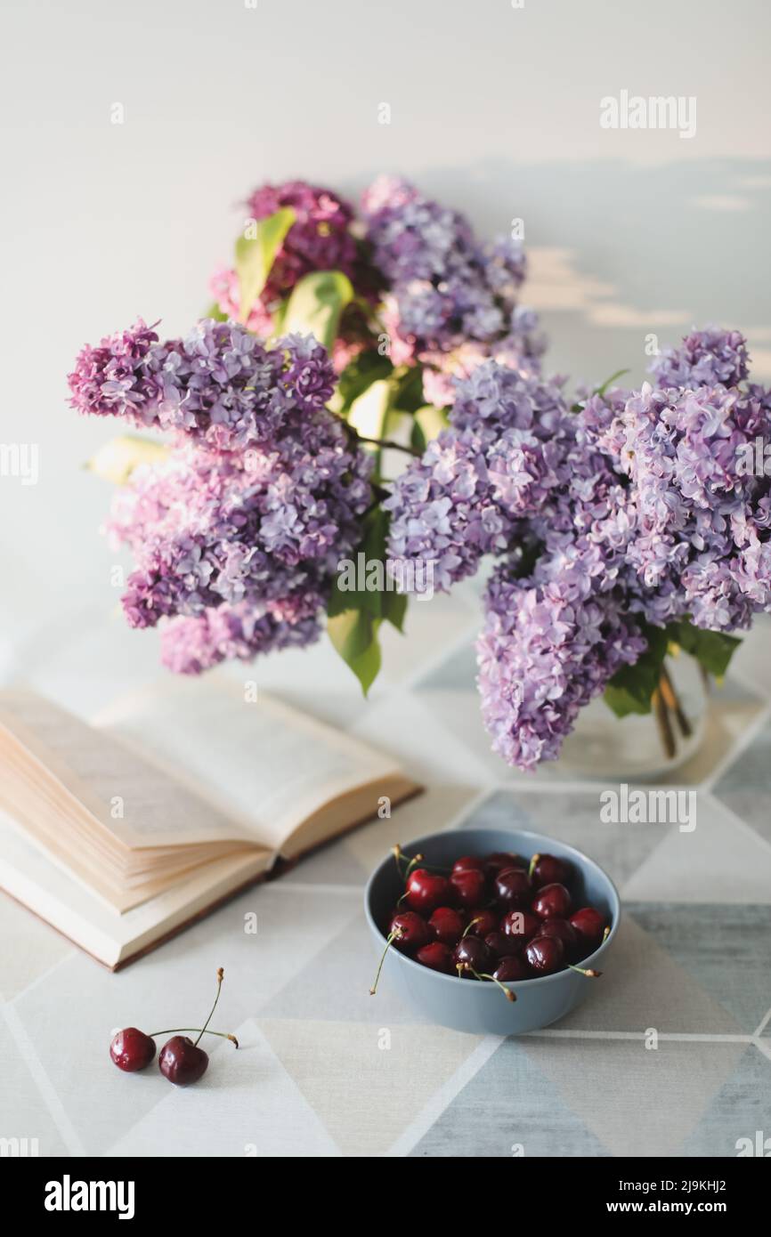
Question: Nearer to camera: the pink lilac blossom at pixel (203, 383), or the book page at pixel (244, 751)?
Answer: pink lilac blossom

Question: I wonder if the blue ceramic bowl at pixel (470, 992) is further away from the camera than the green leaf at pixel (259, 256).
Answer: no

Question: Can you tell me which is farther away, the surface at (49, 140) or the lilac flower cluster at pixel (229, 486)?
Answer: surface at (49, 140)

